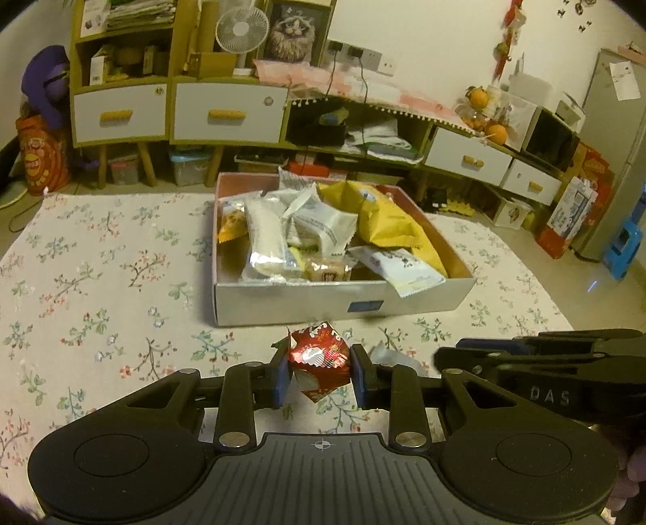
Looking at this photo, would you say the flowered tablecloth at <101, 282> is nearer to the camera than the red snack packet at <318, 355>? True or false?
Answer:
False
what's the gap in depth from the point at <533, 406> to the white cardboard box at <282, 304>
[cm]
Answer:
17.0 centimetres
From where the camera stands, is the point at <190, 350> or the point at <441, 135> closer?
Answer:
The point at <190, 350>
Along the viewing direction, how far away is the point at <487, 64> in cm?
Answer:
104.7 centimetres
